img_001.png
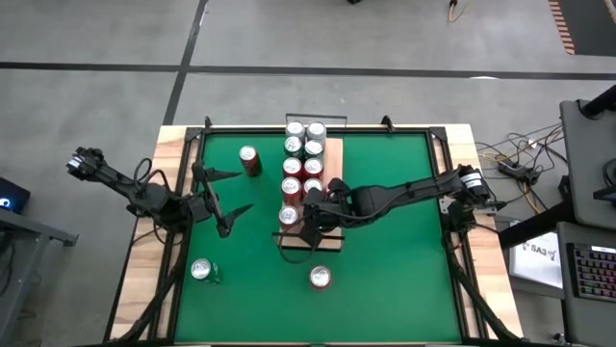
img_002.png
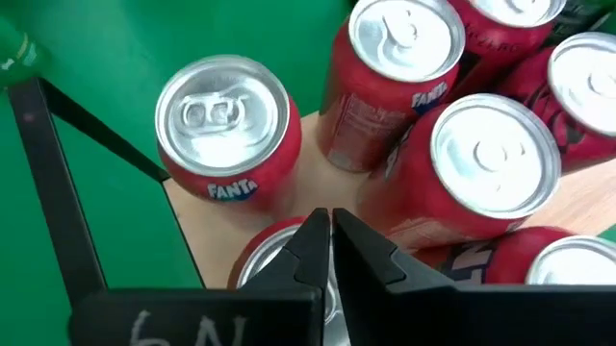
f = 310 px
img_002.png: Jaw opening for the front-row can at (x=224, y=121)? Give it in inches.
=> ~2.4 inches
